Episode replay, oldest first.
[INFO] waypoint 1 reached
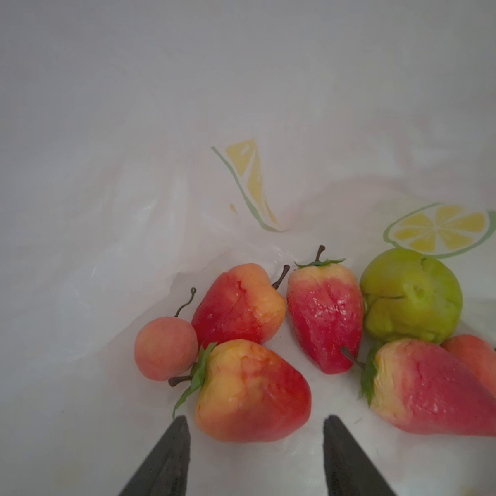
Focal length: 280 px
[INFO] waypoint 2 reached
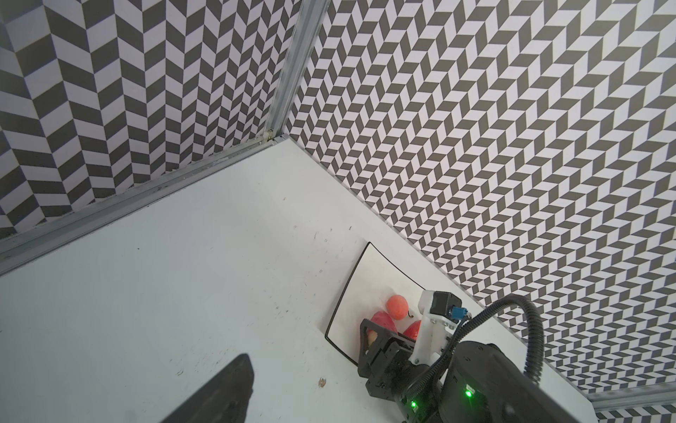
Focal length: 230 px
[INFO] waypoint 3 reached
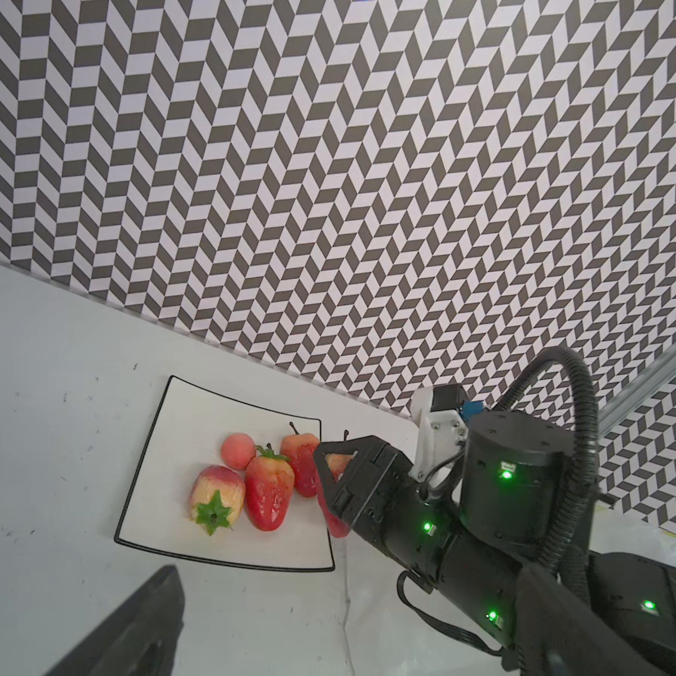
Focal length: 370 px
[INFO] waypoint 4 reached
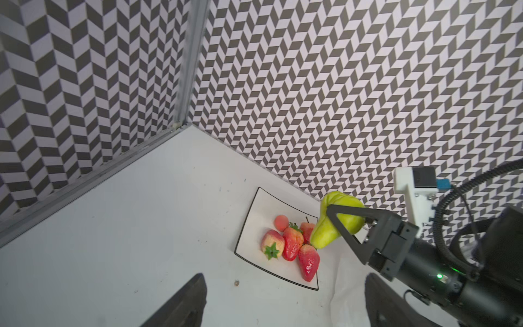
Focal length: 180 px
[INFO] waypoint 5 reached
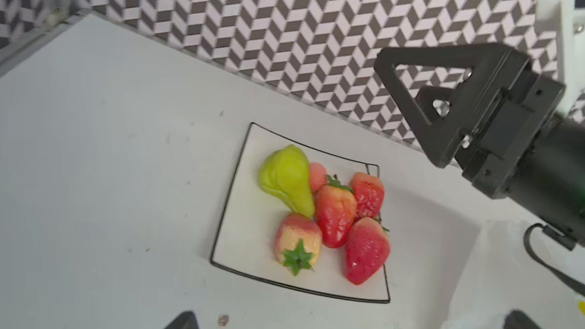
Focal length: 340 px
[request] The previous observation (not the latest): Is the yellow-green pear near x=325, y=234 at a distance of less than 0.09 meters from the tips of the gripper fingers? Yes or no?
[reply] no
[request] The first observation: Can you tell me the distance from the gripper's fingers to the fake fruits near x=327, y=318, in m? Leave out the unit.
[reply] 0.12
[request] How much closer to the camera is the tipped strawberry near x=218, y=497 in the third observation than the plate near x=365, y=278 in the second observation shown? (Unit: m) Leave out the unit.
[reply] 0.09
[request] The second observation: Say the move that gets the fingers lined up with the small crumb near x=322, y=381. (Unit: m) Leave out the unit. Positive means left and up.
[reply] 0.05, -0.24
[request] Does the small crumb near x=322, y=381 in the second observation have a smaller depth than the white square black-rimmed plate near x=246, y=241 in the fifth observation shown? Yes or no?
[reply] yes
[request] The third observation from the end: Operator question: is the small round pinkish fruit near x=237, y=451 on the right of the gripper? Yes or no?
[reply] no
